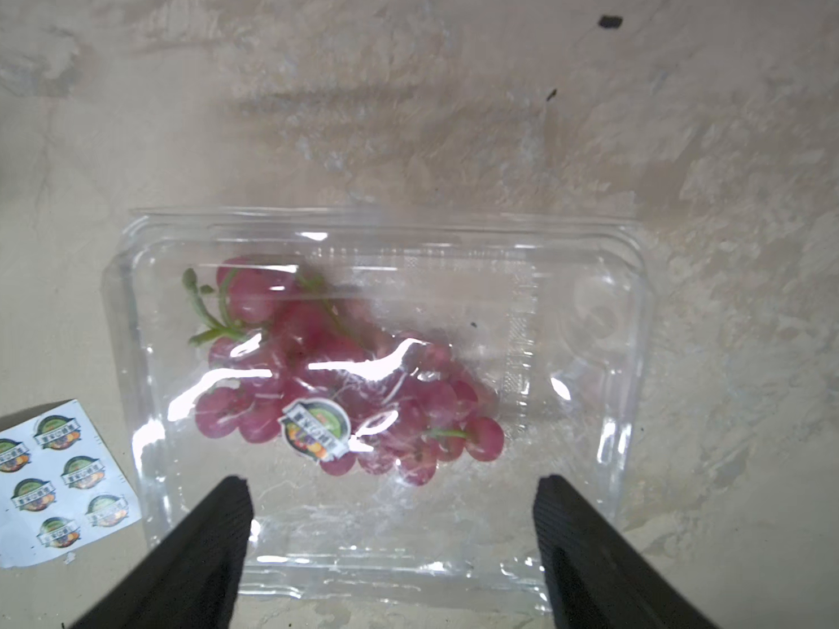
width of the red-grape box in scene - 271 millimeters
distance camera to the red-grape box - 188 millimeters
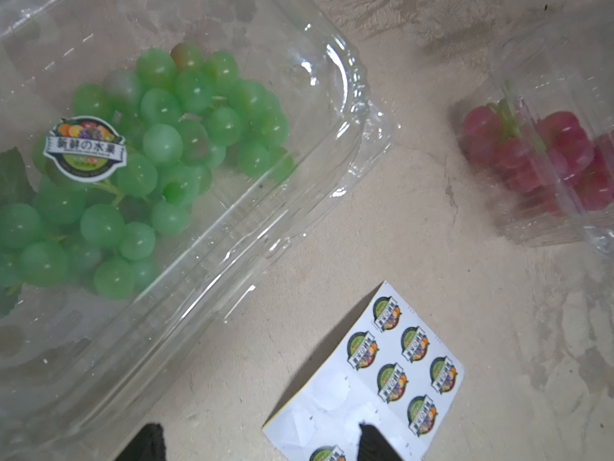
width of the round fruit label in scene - 23 millimeters
distance camera to the round fruit label - 107 millimeters
